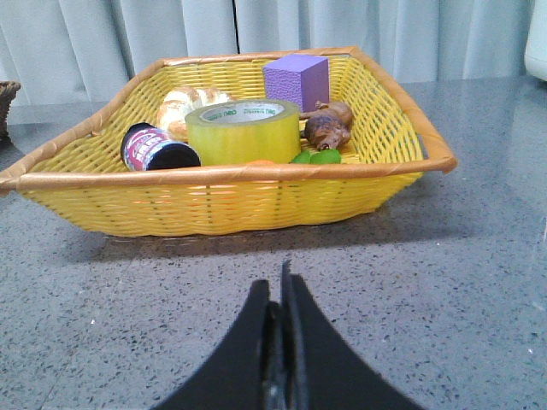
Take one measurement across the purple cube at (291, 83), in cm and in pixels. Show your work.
Actual size ≈ 8.1 cm
Opposite edges: (265, 83), (329, 83)
Apparent size = 329 - 265 = 64 px
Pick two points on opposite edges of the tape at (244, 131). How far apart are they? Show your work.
Actual size ≈ 10.4 cm
Opposite edges: (187, 133), (299, 130)
Apparent size = √((299 - 187)² + (133 - 130)²) = 112 px
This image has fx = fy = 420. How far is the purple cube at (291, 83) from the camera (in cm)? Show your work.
Distance = focal length · actual size / apparent size = 420 · 8.1 / 64 = 53.2 cm
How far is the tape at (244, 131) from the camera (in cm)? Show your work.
Distance = focal length · actual size / apparent size = 420 · 10.4 / 112 = 39.0 cm
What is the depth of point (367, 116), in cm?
43.0
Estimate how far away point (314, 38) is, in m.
0.70
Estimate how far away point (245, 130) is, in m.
0.36
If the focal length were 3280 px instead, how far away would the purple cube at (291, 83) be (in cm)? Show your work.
Distance = focal length · actual size / apparent size = 3280 · 8.1 / 64 = 415.1 cm
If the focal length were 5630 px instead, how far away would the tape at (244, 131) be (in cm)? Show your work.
Distance = focal length · actual size / apparent size = 5630 · 10.4 / 112 = 522.8 cm
